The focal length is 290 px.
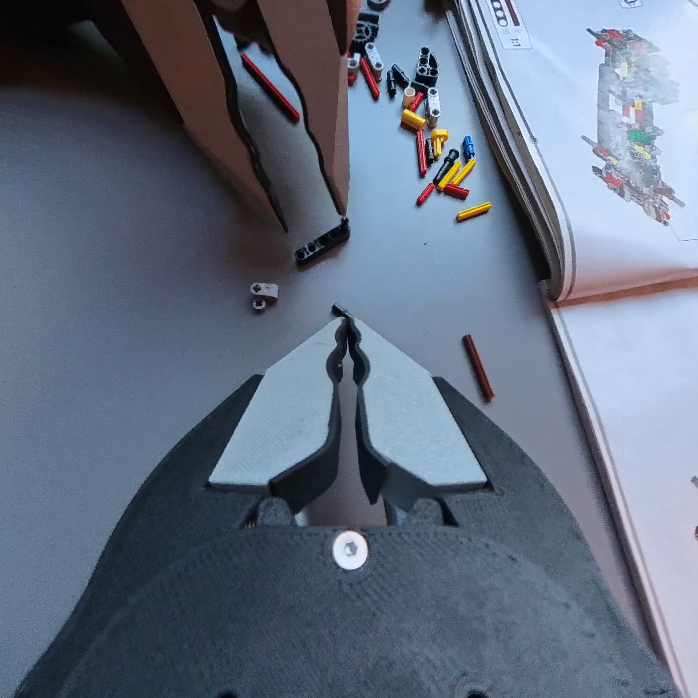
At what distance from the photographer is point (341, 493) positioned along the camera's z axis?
16.3cm

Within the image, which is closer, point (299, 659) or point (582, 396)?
point (299, 659)

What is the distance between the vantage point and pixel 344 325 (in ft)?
0.420

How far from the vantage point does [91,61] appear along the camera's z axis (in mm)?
205

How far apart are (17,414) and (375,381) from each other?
8.27 inches

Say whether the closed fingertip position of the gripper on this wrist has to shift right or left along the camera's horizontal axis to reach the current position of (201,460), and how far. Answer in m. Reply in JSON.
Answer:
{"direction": "left", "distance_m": 0.034}

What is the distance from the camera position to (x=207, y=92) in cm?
12.1

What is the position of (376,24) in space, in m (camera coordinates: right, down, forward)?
(0.019, -0.233, 0.210)

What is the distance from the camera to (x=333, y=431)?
0.252 ft

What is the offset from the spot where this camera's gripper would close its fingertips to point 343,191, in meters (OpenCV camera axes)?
(-0.003, -0.069, 0.002)

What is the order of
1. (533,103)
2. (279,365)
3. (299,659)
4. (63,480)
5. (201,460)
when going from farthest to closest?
(533,103), (63,480), (279,365), (201,460), (299,659)

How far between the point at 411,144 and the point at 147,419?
0.242 meters

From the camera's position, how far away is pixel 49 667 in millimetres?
41

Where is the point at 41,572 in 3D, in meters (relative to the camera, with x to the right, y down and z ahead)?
(-0.160, 0.117, 0.153)

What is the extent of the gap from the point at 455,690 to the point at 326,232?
0.637 ft

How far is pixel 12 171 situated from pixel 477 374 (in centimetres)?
32.2

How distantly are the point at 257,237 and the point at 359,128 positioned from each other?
106mm

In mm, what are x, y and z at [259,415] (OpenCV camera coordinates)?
(-25, 18, 81)

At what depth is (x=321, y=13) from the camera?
0.362 feet

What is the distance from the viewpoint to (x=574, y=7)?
21.3 cm

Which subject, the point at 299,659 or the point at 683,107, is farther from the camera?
the point at 683,107

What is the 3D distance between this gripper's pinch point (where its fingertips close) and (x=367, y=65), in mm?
191

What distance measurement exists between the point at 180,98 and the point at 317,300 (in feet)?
0.353

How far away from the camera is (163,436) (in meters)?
0.166

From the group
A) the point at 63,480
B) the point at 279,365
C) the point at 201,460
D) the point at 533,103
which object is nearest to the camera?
the point at 201,460

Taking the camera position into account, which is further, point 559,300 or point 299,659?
point 559,300

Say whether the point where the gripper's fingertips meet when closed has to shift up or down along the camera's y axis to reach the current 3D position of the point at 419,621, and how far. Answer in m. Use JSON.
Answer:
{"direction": "down", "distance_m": 0.053}
